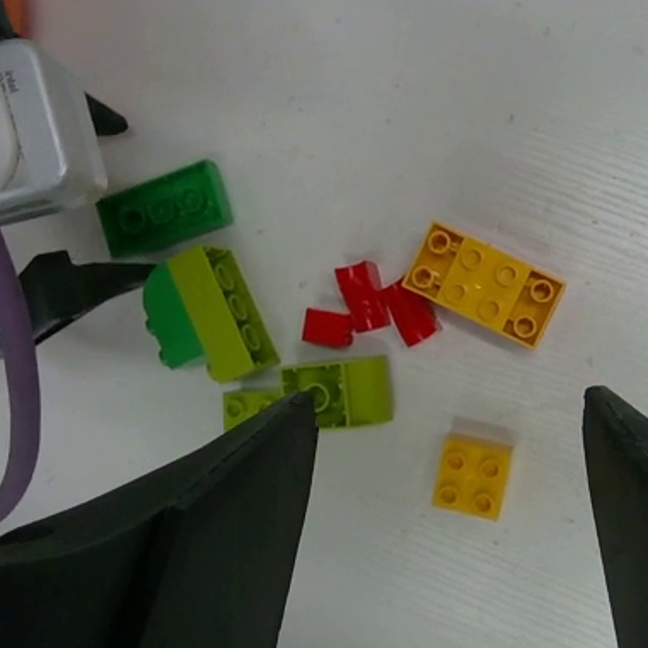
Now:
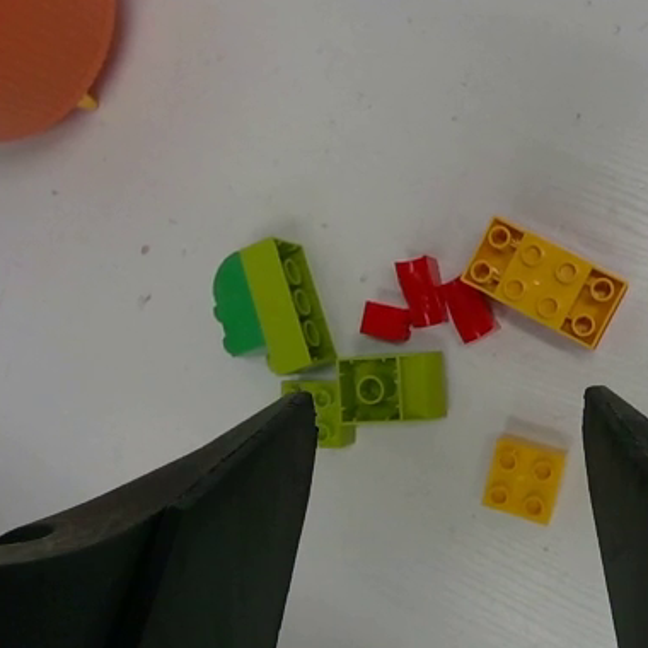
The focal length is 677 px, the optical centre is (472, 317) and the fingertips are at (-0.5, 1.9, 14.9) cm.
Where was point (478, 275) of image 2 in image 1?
[419, 280]
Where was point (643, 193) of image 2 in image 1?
[577, 193]
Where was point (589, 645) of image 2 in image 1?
[542, 632]
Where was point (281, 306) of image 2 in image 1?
[217, 314]
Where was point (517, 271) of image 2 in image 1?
[458, 276]
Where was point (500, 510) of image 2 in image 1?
[450, 509]
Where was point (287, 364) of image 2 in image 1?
[229, 371]
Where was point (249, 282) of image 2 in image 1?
[180, 292]
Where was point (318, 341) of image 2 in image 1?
[258, 345]
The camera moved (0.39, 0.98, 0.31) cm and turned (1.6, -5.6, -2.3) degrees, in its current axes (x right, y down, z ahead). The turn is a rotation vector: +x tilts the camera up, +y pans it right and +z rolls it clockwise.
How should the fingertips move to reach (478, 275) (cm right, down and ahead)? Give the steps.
Same point in image 1: (419, 280)
Lens distortion: small
With the camera's turn undone = (419, 280) rotated by (-1.6, 5.6, 2.3) degrees = (486, 298)
Disparity in y = 298 - 275 = 23 px
Pixels from centre = 298 - 317 = -19 px
Depth = (focal length * move down - pixels from centre * move ahead) / disparity = (677 * 0.98 - (-19) * 0.31) / 23 = (663.46 - (-5.89)) / 23 = 669.35 / 23 = 29.1 cm
Right of the camera = (x - centre x) * depth / focal length = (478 - 472) * 29.1 / 677 = 0.3 cm
Down from the camera = (y - centre y) * depth / focal length = (275 - 317) * 29.1 / 677 = -1.8 cm
Offset = (right, down, depth) - fingertips = (0.3, -1.8, 29.1) - (-0.5, 1.9, 14.9) = (0.8, -3.7, 14.2) cm
Between the fingers? no
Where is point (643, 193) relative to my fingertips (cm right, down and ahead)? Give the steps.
Same point in image 1: (577, 193)
Lens distortion: small
With the camera's turn undone = (577, 193) rotated by (-1.6, 5.6, 2.3) degrees = (650, 216)
Disparity in y = 216 - 193 = 23 px
Pixels from centre = 216 - 317 = -101 px
Depth = (focal length * move down - pixels from centre * move ahead) / disparity = (677 * 0.98 - (-101) * 0.31) / 23 = (663.46 - (-31.31)) / 23 = 694.77 / 23 = 30.2 cm
Right of the camera = (x - centre x) * depth / focal length = (643 - 472) * 30.2 / 677 = 7.6 cm
Down from the camera = (y - centre y) * depth / focal length = (193 - 317) * 30.2 / 677 = -5.5 cm
Offset = (right, down, depth) - fingertips = (7.6, -5.5, 30.2) - (-0.5, 1.9, 14.9) = (8.1, -7.4, 15.3) cm
Between the fingers? no
